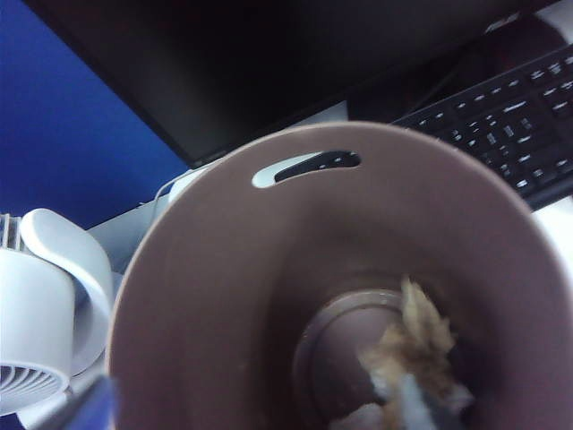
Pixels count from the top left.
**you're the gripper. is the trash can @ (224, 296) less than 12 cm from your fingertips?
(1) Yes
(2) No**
(2) No

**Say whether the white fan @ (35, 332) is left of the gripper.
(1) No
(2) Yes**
(2) Yes

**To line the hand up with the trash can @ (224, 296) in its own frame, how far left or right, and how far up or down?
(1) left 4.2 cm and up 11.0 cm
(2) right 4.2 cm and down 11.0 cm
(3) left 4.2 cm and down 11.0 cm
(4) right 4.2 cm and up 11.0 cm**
(3) left 4.2 cm and down 11.0 cm

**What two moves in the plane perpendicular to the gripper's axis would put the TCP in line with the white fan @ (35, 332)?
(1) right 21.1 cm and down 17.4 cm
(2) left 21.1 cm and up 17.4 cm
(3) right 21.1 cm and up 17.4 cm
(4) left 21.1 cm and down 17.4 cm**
(4) left 21.1 cm and down 17.4 cm

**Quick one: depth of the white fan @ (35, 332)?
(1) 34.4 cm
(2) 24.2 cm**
(1) 34.4 cm

